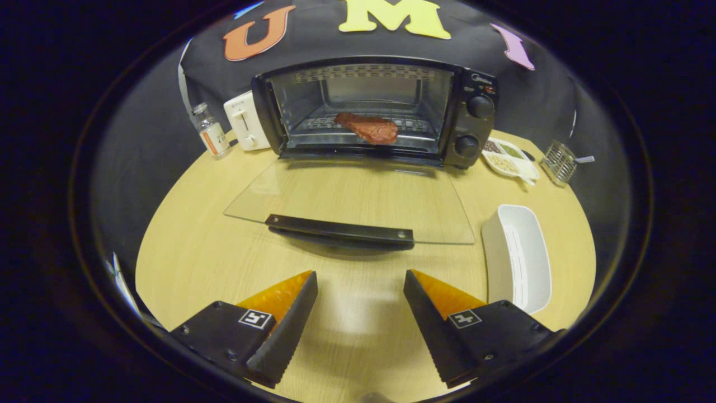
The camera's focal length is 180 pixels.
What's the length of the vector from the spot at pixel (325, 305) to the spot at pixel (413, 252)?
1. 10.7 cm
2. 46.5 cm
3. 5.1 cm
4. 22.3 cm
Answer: 1
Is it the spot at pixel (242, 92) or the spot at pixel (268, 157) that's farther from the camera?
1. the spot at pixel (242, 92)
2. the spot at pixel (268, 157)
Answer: 1
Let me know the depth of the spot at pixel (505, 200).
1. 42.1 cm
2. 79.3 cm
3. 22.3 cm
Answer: 3
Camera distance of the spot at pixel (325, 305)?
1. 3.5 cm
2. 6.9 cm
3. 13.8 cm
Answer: 3
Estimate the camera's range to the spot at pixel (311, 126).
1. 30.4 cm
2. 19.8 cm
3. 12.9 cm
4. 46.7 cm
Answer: 1
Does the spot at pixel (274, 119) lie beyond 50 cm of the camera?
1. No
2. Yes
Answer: 1
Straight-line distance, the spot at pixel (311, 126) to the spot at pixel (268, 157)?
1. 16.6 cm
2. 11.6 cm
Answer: 2
